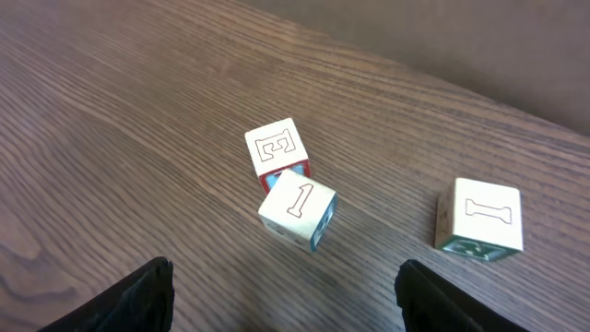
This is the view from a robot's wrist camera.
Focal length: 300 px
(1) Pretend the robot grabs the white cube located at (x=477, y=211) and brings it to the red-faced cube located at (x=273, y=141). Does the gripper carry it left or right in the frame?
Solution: left
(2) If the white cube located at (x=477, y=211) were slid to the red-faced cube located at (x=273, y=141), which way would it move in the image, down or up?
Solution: up
